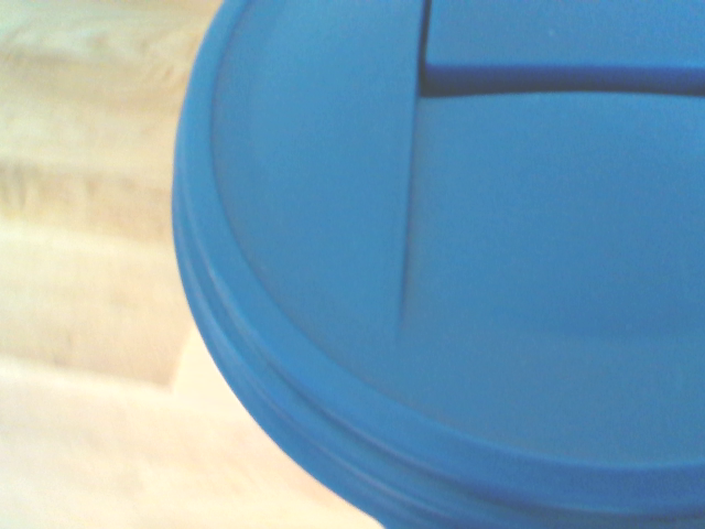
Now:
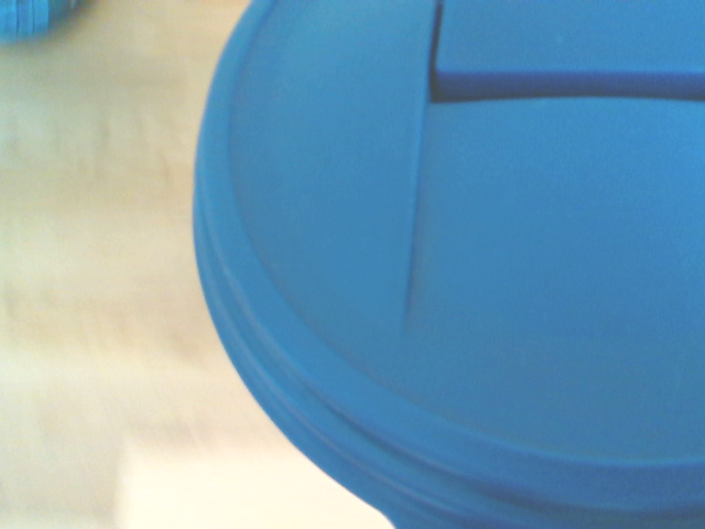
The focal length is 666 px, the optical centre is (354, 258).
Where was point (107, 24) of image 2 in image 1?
out of view
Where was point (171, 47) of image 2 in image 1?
out of view
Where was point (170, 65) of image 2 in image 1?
out of view
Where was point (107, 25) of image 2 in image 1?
out of view
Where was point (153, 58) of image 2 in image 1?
out of view
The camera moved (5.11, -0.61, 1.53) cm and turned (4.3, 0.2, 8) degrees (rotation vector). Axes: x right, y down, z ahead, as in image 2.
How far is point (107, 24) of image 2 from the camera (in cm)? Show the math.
Match in image 1: out of view, so can't triangulate
Depth ≈ 57.6 cm
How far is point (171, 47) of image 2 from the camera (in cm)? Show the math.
Match in image 1: out of view, so can't triangulate
Depth ≈ 56.2 cm
